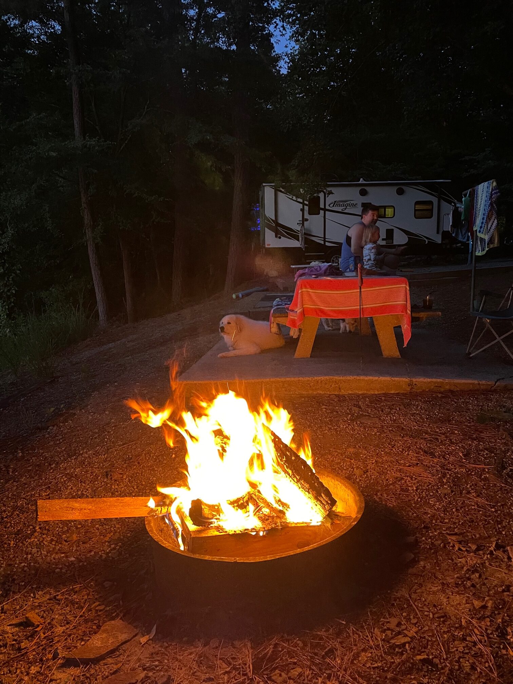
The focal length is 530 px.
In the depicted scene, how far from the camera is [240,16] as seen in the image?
47.3 feet

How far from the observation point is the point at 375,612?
2.03 metres

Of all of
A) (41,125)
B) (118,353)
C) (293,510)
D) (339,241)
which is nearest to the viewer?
(293,510)

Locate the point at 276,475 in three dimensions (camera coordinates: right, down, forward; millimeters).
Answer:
(95, 638, 2527)

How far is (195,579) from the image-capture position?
2.01 m

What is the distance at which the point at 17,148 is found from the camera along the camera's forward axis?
14.4m

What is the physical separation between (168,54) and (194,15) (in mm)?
2730

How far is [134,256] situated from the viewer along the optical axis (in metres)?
23.2

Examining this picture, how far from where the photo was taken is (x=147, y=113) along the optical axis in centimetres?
1588

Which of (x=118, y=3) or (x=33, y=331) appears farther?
(x=118, y=3)

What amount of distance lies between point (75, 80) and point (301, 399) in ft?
42.5

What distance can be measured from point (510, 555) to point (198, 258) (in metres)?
22.1

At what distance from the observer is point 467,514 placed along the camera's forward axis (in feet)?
8.95

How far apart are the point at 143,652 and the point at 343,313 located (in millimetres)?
3804

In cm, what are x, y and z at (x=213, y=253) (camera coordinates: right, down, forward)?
(-190, -390, 2338)

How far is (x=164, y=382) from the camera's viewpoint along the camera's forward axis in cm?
547

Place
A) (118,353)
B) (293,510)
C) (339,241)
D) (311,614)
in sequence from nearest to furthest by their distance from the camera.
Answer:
(311,614) < (293,510) < (118,353) < (339,241)

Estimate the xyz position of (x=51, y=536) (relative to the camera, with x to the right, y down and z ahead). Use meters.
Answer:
(-1.09, 1.04, 2.81)

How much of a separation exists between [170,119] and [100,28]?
3.03 metres

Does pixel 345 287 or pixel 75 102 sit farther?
pixel 75 102

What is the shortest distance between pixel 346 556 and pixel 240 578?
17.9 inches

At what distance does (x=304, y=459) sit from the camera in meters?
2.70

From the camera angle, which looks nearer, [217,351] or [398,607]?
[398,607]
